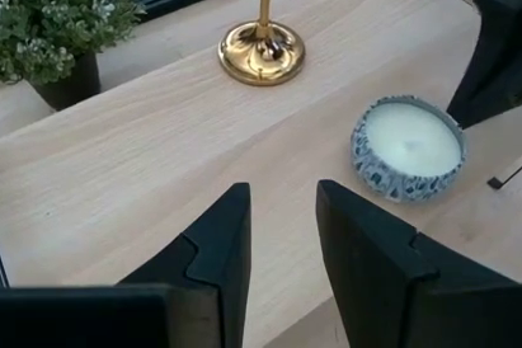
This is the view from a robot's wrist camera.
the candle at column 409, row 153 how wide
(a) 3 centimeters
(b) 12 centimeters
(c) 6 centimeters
c
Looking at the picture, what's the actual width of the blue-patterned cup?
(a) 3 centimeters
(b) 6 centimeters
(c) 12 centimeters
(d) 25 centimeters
b
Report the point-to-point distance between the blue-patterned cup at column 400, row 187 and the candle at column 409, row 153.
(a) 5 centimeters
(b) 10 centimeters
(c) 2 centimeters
c
